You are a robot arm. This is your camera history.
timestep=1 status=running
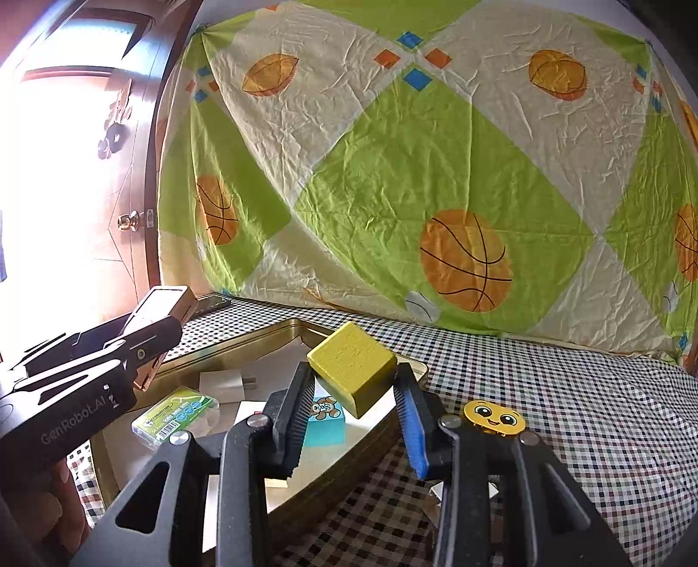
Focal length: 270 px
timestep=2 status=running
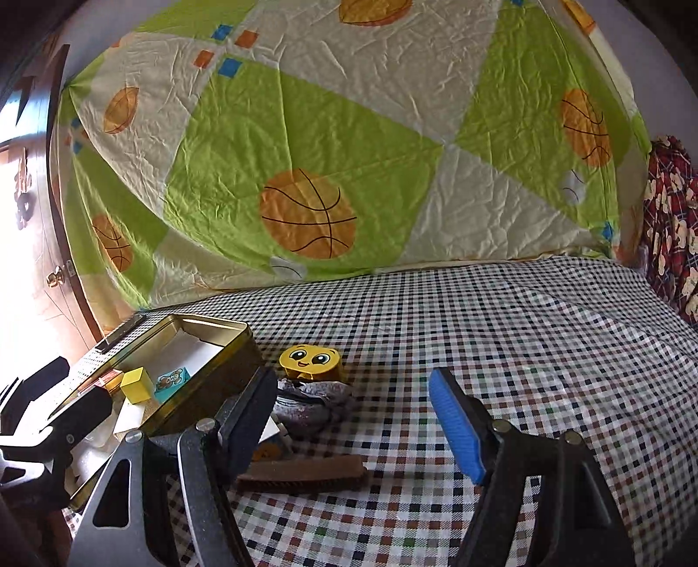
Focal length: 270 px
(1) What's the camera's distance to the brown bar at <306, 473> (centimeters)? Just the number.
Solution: 14.0
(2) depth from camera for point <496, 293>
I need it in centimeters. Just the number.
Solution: 33.5
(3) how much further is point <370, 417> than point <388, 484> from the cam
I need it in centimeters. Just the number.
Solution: 5.9
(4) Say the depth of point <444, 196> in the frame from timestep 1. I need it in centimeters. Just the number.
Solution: 36.7
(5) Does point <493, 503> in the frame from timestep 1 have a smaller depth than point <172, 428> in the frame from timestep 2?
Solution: Yes.
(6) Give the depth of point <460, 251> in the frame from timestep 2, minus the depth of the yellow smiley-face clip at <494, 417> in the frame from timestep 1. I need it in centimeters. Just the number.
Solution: 22.1
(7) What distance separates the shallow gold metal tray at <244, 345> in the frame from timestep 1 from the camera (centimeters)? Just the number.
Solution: 29.8
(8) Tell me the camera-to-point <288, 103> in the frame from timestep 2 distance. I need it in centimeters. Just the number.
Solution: 32.4
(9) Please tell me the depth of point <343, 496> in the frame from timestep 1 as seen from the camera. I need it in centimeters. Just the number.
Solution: 15.4
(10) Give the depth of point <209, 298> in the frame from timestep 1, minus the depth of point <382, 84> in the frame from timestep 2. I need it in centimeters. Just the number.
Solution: 25.1
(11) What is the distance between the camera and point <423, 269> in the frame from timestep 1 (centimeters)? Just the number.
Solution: 41.0
